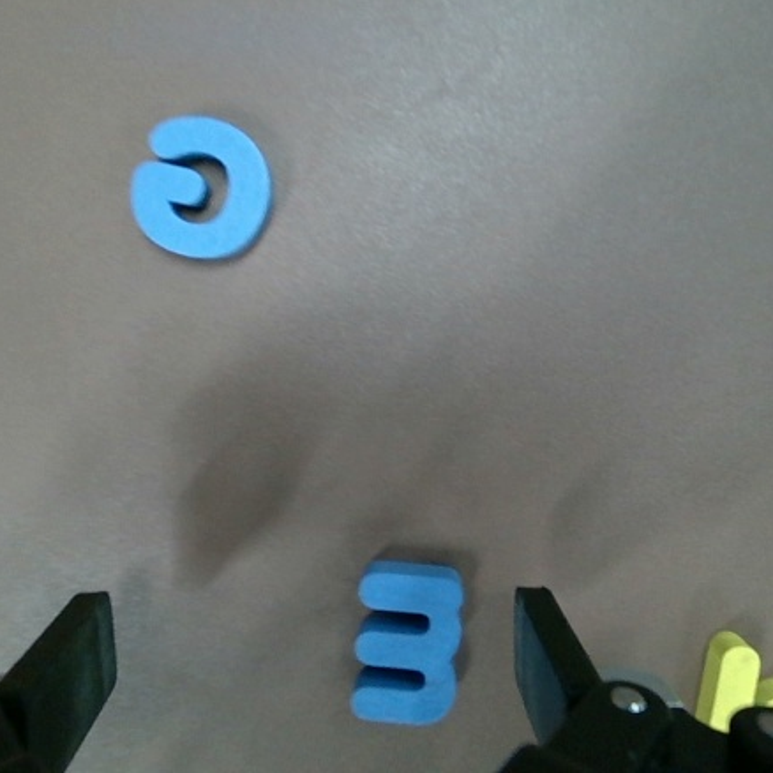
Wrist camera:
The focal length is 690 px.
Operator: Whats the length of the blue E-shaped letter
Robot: 3.8 centimeters
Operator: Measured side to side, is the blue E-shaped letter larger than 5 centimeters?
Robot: no
